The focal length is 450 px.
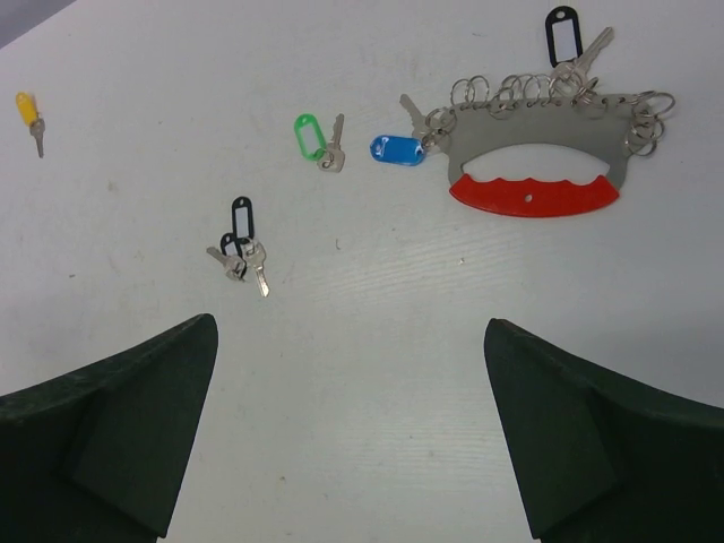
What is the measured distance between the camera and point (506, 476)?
336mm

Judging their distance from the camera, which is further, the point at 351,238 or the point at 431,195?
the point at 351,238

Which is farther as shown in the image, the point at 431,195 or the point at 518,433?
the point at 431,195

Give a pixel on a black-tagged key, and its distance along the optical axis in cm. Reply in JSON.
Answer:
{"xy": [562, 34], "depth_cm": 32.5}

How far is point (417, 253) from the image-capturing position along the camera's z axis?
0.37 meters

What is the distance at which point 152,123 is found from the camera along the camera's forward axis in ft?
1.65

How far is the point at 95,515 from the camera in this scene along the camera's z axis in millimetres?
80

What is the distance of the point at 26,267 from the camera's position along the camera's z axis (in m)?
0.60

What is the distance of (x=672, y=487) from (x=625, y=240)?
0.28 meters

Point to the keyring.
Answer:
[534,196]

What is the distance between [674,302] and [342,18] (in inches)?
14.03

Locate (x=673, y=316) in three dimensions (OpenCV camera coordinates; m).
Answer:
(0.208, 0.031, 0.292)

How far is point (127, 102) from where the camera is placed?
1.717 feet

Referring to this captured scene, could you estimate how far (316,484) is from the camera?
401mm

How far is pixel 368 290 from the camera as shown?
1.266 feet

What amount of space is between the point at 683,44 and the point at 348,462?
0.40 metres

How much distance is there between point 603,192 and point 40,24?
0.73 meters

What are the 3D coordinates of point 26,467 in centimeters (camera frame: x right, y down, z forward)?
(-4.8, 2.8, 6.3)

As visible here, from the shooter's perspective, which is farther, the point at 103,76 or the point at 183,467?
the point at 103,76
